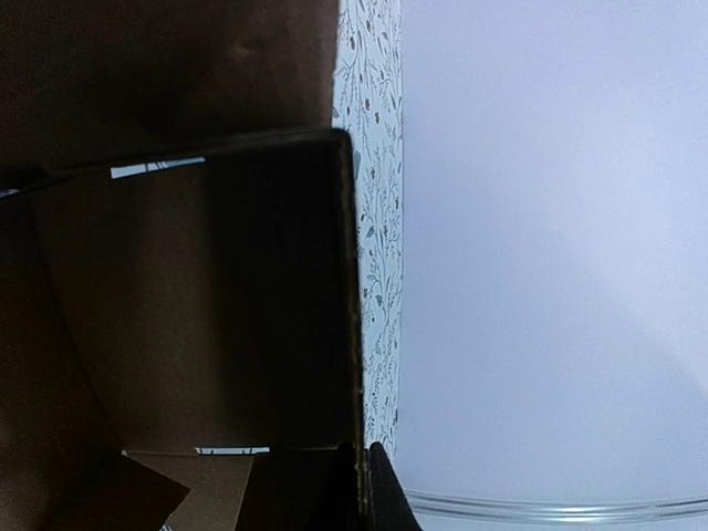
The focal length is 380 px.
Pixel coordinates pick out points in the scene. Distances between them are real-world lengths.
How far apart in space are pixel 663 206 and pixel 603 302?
0.182 metres

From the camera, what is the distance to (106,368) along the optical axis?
133 millimetres

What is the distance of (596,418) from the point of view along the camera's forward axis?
51.4 cm

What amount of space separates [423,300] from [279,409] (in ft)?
1.564

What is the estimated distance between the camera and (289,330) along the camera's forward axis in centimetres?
13.1

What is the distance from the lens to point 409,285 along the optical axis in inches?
23.60

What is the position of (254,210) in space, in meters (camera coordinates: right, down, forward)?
(-0.034, -0.018, 0.122)

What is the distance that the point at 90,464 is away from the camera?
12.0 centimetres

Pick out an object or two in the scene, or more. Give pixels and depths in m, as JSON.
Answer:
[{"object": "box wall", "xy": [221, 310], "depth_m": 0.130}]

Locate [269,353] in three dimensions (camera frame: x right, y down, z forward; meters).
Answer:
(-0.032, 0.033, 0.134)

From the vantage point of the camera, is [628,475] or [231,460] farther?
[628,475]

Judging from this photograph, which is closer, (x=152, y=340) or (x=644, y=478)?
(x=152, y=340)

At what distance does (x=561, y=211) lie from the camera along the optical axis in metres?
0.505

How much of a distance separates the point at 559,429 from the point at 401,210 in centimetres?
46.1

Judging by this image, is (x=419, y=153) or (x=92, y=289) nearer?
(x=92, y=289)

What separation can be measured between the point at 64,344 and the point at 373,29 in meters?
0.457

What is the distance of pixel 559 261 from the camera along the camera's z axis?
0.515m

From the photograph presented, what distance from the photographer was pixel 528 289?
537mm
